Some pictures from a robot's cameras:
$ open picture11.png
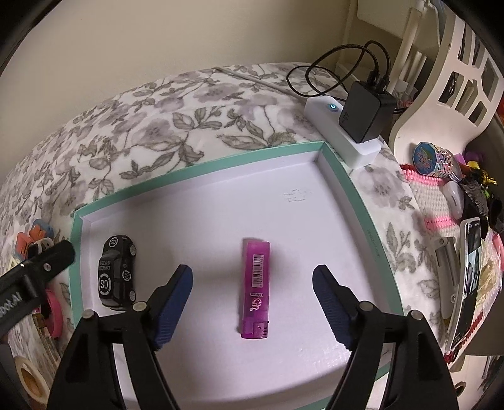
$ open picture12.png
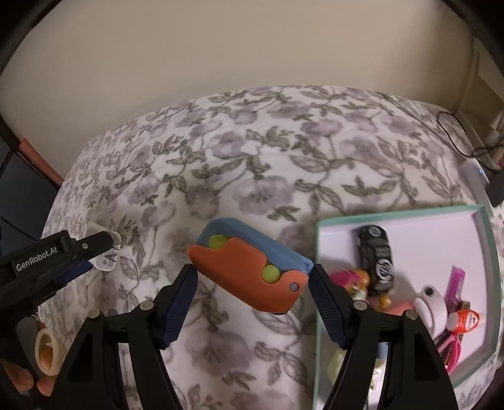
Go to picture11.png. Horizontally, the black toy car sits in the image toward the left.
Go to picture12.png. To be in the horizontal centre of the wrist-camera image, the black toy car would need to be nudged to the left.
